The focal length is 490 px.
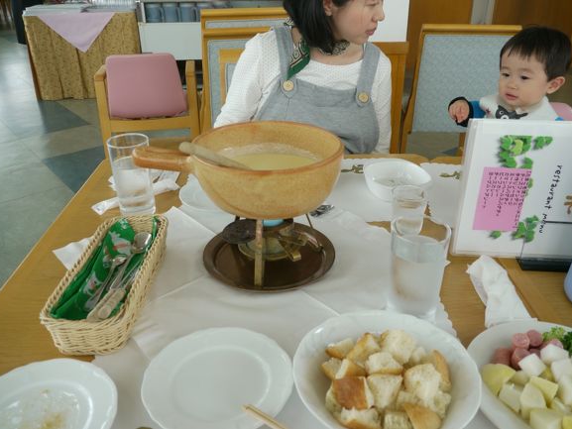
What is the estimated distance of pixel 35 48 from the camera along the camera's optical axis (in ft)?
13.8

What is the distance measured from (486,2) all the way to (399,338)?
603 centimetres

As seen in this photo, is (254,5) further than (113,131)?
Yes

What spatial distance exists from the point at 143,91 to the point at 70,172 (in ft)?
2.58

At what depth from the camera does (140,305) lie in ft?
2.40

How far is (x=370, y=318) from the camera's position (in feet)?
2.15

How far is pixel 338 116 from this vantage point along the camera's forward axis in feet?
5.25

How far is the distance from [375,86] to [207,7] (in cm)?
322

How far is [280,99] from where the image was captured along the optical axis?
159cm

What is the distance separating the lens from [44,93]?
4.44 m

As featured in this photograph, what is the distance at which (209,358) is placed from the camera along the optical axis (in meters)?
0.64

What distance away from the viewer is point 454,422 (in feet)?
1.63

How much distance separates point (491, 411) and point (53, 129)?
3966 millimetres

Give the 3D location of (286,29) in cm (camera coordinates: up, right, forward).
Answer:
(61, 0, 160)

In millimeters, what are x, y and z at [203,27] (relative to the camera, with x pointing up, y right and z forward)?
(789, -346, 2062)

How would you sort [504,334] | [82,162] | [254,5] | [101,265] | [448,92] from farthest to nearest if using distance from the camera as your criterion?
[254,5] → [82,162] → [448,92] → [101,265] → [504,334]

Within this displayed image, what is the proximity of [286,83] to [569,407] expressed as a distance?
125cm

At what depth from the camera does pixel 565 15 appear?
5.87 metres

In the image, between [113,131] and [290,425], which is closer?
[290,425]

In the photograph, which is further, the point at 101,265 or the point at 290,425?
the point at 101,265

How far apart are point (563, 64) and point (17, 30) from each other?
6656 millimetres

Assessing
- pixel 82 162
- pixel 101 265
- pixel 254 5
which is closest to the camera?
pixel 101 265

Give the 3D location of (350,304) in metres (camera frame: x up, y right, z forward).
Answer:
(-0.14, 0.10, 0.77)
